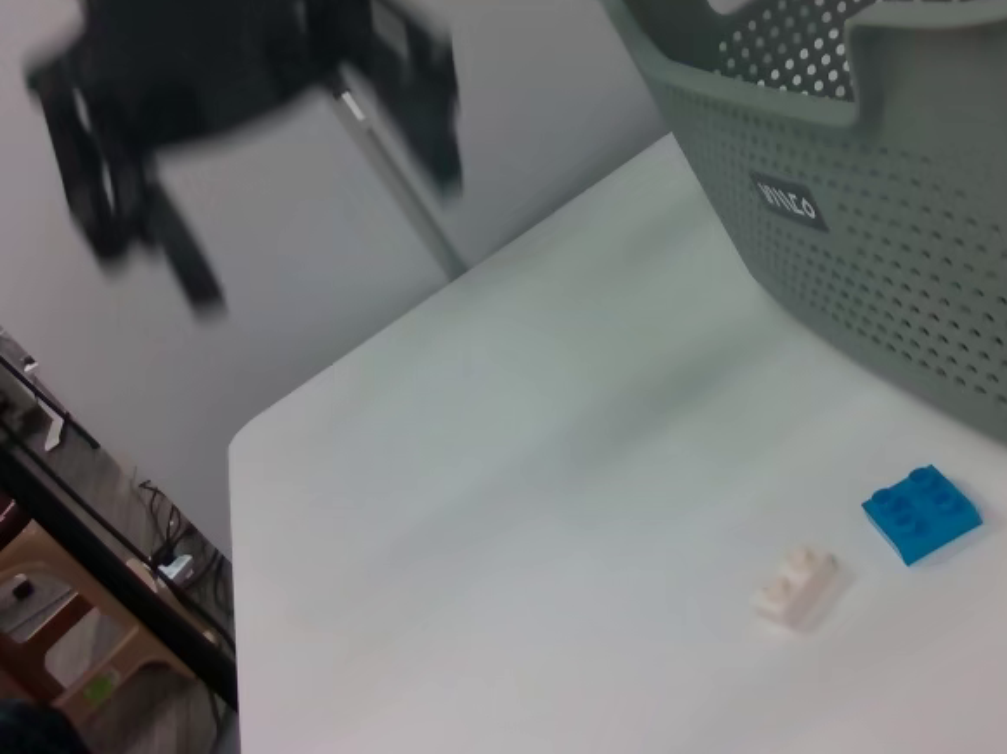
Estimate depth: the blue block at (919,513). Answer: 38.5 centimetres
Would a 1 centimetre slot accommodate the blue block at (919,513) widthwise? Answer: No
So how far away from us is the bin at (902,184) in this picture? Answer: 32.3 centimetres
